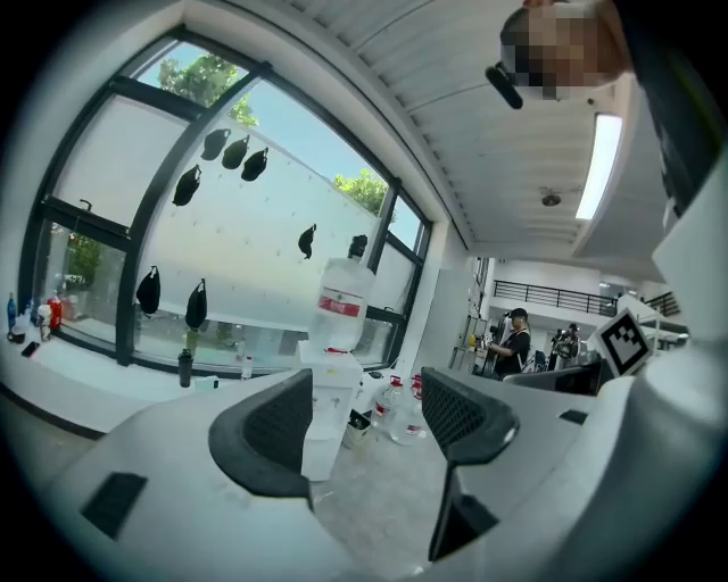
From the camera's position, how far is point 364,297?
2.663 ft

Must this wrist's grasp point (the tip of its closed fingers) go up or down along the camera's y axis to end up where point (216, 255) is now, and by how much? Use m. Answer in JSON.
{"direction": "up", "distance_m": 0.262}

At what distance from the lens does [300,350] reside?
72.0 cm

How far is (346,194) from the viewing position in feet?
4.563

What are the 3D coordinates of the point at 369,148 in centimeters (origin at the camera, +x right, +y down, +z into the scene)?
(2.0, -138.8, 139.5)

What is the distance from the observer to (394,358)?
86.48 inches

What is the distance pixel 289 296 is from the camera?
1.196 meters

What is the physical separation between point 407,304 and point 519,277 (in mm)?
7171

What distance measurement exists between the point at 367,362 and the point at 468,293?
1450 mm

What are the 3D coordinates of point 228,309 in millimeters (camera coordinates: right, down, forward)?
(-880, 125, 910)

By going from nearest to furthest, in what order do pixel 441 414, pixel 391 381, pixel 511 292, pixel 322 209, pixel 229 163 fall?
pixel 441 414, pixel 229 163, pixel 322 209, pixel 391 381, pixel 511 292

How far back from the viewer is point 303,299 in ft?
4.190

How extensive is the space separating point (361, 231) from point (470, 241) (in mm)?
2432

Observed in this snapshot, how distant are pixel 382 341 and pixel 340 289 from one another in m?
1.582

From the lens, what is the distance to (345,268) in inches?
30.14

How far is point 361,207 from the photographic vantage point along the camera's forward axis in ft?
5.009

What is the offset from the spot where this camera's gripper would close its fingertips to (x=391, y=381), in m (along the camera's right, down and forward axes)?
(0.227, 0.815, 1.396)

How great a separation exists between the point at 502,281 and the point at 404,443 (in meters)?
7.966

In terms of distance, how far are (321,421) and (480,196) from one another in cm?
277.7

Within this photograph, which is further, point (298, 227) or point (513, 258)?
point (513, 258)

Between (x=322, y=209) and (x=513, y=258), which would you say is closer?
(x=322, y=209)

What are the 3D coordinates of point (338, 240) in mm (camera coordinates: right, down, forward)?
(-243, -423, 1414)

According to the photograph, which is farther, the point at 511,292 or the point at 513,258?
the point at 511,292

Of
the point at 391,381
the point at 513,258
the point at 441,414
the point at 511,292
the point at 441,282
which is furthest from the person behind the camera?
the point at 511,292

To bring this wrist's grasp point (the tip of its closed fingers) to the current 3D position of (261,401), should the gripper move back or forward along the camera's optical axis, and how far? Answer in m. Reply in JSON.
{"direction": "back", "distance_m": 0.053}

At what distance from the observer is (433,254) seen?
88.51 inches

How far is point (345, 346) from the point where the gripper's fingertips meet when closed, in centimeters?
71.2
